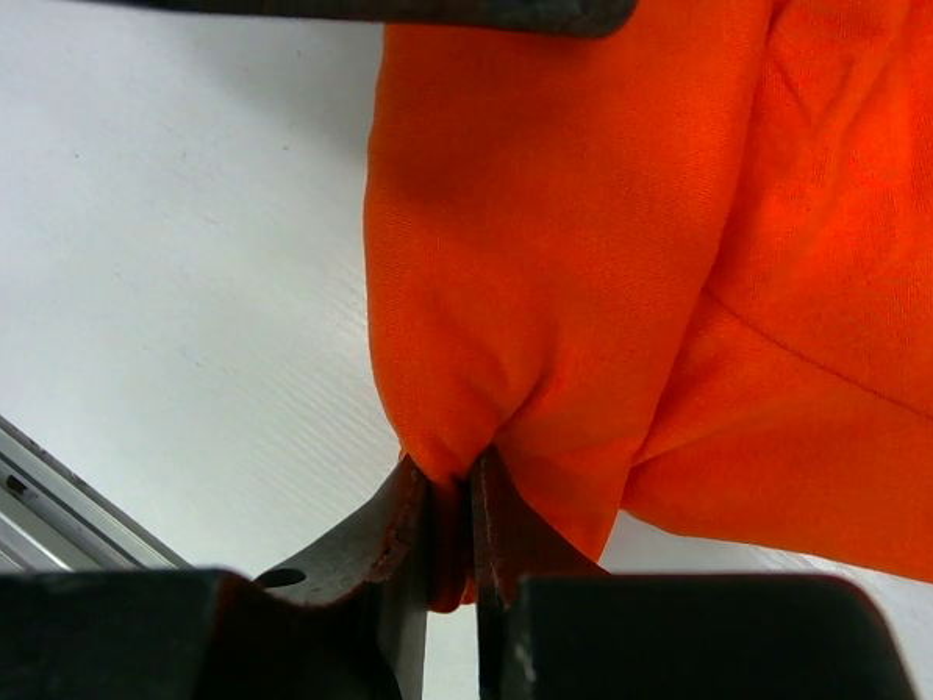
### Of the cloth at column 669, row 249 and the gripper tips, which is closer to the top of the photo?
The cloth at column 669, row 249

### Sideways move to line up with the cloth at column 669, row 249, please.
Right 4.8 centimetres

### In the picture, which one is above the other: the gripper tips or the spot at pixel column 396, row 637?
The gripper tips

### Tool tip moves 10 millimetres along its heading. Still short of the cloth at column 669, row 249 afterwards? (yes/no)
Yes

